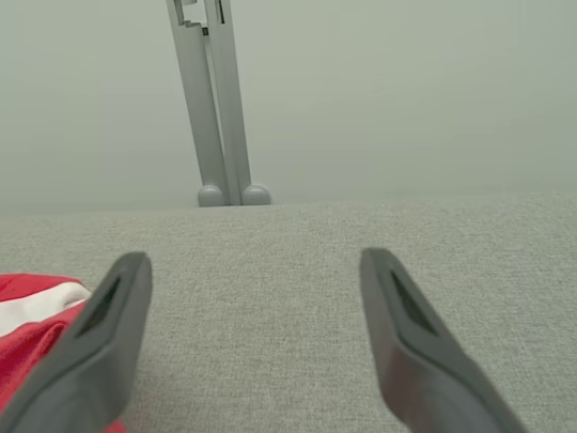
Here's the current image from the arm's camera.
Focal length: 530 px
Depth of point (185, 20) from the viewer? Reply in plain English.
The camera is separated from point (185, 20) by 25.6in.
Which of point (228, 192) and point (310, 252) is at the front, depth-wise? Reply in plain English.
Out of point (228, 192) and point (310, 252), closest to the camera is point (310, 252).
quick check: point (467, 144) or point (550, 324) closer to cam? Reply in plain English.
Comparing how far point (467, 144) and point (550, 324) are from the camera, the nearer is point (550, 324).
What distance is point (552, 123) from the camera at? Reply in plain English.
The z-distance from the camera to point (552, 123) is 26.8in.
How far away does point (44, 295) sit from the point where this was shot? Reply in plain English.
In camera coordinates, point (44, 295) has a depth of 9.8in.
